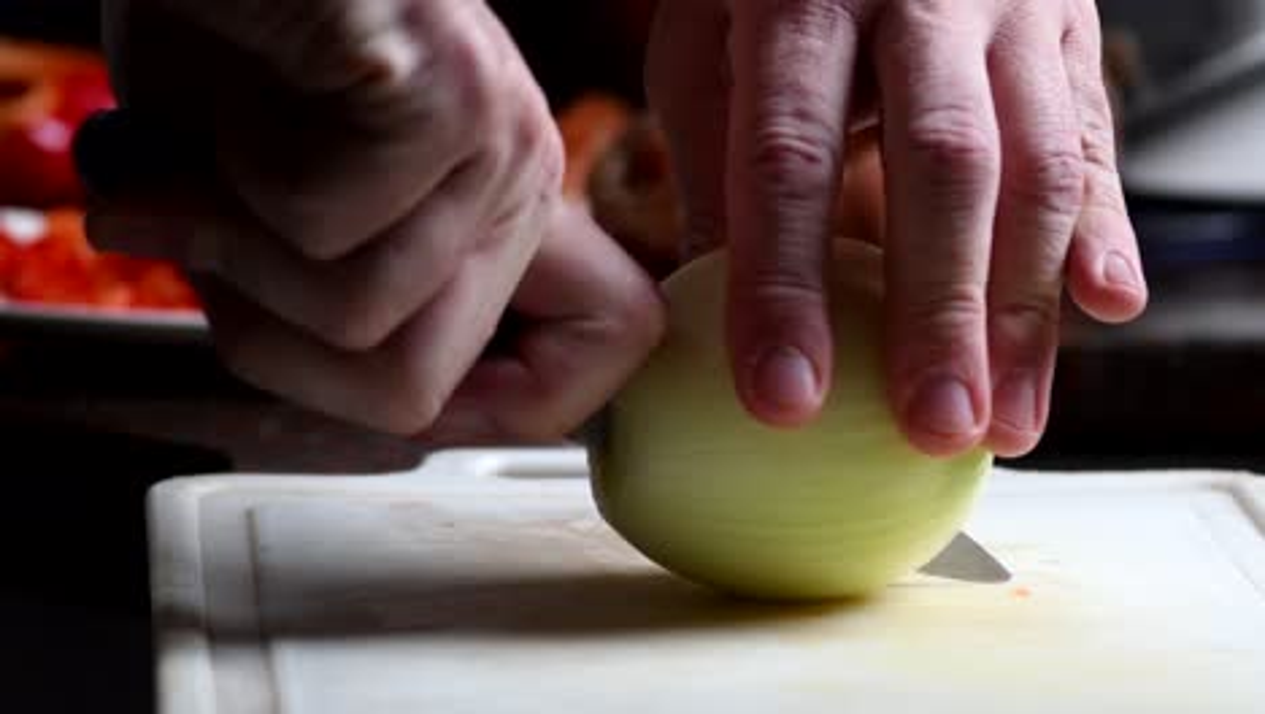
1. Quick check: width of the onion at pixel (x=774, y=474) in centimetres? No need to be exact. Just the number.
7
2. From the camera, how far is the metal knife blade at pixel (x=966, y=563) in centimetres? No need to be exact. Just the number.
78
